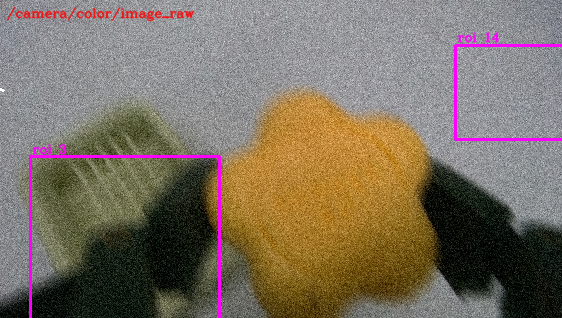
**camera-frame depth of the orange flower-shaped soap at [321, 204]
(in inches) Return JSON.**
{"result_in": 2.6}

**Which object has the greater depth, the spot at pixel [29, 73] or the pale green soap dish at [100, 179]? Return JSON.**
{"result": "spot at pixel [29, 73]"}

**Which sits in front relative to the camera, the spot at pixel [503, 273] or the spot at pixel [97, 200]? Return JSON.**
{"result": "spot at pixel [503, 273]"}

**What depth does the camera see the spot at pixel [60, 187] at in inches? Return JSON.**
{"result_in": 6.8}

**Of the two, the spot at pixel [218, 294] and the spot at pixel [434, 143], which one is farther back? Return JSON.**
{"result": "spot at pixel [434, 143]"}

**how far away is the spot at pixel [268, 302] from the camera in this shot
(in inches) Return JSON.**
{"result_in": 2.7}

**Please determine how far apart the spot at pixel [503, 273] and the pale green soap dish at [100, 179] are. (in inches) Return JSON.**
{"result_in": 7.7}

